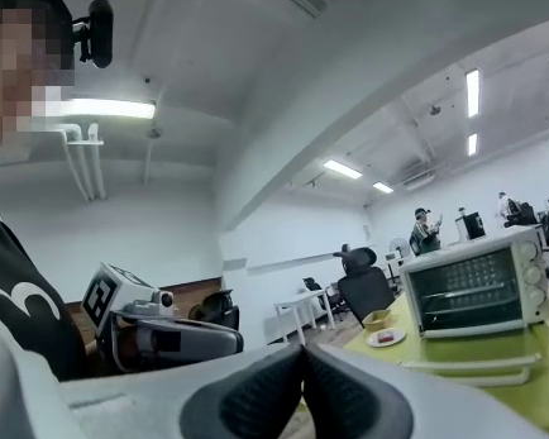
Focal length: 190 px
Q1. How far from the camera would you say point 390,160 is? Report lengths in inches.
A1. 168.4 inches.

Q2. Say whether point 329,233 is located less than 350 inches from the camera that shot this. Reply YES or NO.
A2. YES.

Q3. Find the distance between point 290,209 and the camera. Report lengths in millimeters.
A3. 4195 millimeters.

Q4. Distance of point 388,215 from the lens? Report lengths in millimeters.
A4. 5343 millimeters.

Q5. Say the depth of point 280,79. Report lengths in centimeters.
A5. 195.4 centimeters.

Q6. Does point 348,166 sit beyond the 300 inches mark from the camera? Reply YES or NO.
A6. NO.

